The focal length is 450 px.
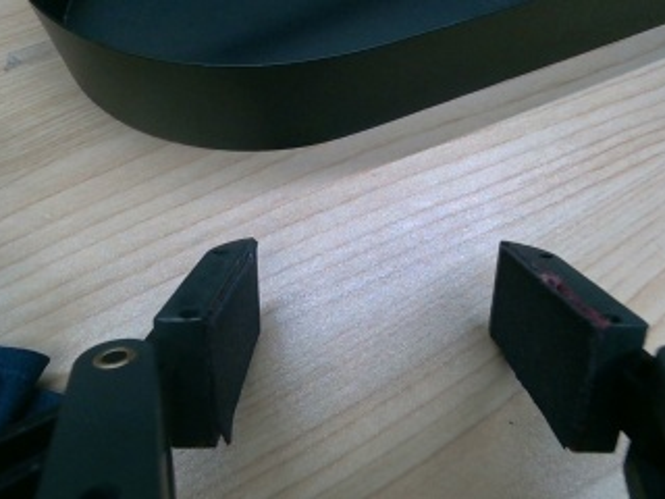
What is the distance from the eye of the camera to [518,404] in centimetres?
9.9

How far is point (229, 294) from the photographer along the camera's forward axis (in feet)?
0.248

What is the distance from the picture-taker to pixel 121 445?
0.049 metres

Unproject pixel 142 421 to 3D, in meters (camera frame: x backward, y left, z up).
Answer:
(-0.052, 0.022, -0.020)

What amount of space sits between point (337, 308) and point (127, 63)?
0.268ft

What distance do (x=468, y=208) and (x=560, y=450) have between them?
63 mm

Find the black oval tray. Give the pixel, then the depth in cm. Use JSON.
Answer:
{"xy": [308, 98], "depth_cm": 12.0}

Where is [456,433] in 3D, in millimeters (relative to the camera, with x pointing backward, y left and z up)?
(-96, -26, -39)

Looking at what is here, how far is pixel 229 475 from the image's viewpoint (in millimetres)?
91

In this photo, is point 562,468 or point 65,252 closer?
point 562,468

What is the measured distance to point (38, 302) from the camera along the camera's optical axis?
0.362ft

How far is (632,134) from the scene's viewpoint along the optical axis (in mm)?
140

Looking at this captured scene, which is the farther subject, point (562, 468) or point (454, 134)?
point (454, 134)

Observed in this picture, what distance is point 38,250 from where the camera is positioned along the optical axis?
0.386 feet

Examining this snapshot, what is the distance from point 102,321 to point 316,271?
5.3 cm

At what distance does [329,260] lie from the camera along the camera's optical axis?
11.7 centimetres

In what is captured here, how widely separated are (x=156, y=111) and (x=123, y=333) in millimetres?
62

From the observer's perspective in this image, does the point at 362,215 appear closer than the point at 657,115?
Yes
